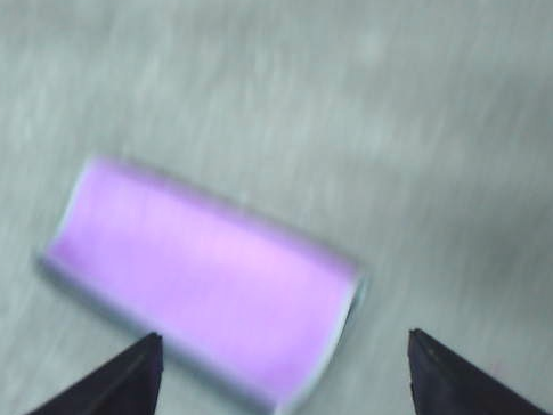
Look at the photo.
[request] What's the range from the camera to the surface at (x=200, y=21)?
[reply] It's about 453 millimeters away.
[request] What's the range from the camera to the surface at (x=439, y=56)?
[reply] It's about 357 millimeters away.
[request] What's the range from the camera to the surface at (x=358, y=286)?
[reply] It's about 329 millimeters away.
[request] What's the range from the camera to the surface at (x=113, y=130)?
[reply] It's about 450 millimeters away.
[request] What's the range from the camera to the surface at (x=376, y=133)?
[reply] It's about 356 millimeters away.
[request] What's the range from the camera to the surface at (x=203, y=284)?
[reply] It's about 362 millimeters away.
